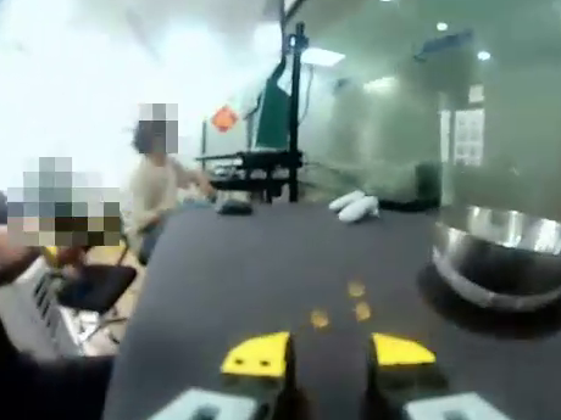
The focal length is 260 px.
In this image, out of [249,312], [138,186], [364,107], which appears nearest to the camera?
[249,312]

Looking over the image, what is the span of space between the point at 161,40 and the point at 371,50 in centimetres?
330.4

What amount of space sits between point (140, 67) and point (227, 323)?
394.9 cm

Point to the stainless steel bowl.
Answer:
[514, 258]

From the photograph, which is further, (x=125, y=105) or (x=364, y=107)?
(x=125, y=105)

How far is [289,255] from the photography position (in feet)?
1.268

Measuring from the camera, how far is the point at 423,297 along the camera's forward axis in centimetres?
23.3

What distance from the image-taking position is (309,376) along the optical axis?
15.1 cm

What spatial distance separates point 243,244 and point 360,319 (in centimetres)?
27.4

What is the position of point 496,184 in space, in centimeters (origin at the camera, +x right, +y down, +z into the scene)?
(51.8, -7.0, 45.7)

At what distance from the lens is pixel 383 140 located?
0.902 m

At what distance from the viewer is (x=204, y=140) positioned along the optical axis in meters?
3.277

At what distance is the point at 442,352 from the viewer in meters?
0.148

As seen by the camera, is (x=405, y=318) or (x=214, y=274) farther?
(x=214, y=274)

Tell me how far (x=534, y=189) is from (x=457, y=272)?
1.453 ft

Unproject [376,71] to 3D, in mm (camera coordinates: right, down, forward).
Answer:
(361, -573, 878)

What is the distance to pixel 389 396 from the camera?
0.054 meters

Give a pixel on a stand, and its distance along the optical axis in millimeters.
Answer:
(294,106), 957 millimeters

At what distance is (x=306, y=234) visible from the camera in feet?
1.624

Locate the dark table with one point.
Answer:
[222, 287]
